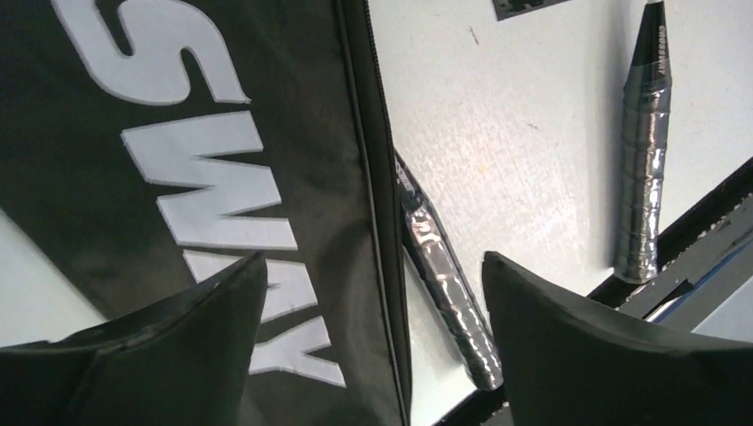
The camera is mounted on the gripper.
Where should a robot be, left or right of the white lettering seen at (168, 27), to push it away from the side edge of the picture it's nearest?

Left

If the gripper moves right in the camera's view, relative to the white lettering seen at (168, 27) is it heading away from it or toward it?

Away from it

